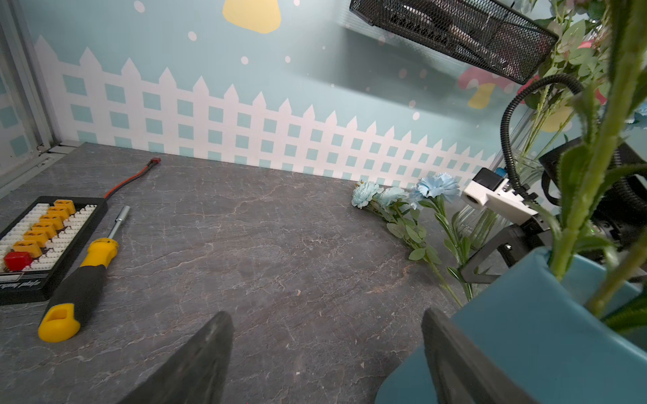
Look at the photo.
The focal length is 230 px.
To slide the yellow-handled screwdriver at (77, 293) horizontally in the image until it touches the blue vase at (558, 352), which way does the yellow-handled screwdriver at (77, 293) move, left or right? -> right
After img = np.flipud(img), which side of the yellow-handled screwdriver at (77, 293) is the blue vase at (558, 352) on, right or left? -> right
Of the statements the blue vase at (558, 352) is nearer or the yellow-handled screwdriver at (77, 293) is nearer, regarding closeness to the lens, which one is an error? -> the yellow-handled screwdriver is nearer
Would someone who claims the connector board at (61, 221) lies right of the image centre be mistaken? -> yes
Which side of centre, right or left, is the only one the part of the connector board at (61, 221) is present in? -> left
